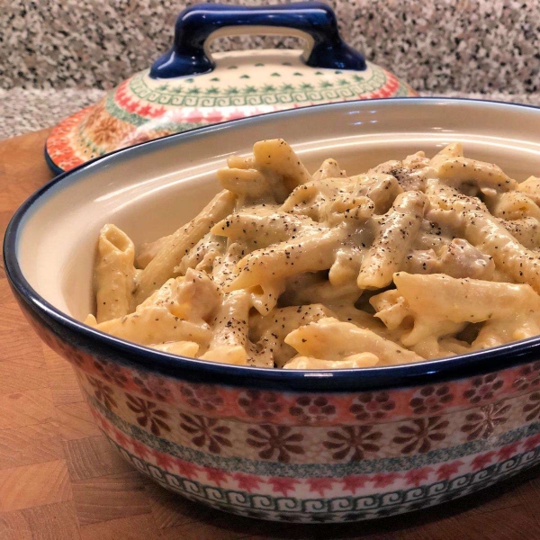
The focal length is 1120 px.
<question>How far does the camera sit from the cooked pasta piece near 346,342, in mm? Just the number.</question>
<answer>371</answer>
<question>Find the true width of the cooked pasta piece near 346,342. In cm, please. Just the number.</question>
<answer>1.2</answer>
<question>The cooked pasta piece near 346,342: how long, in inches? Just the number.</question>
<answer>1.8</answer>
